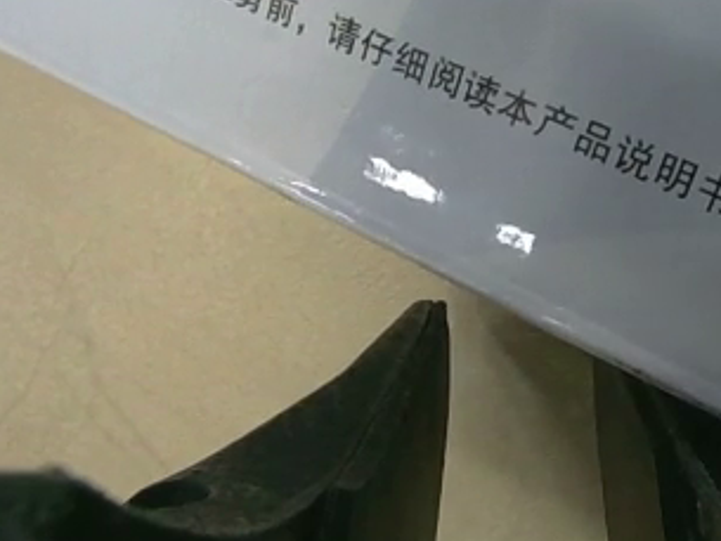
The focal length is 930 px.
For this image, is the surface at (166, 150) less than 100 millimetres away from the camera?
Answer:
no
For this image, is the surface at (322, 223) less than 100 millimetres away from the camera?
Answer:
no
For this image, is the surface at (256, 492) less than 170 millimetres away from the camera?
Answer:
yes
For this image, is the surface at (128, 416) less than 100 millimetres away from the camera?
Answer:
no
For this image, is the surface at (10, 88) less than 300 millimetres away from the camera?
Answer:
yes
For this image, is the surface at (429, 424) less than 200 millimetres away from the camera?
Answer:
yes
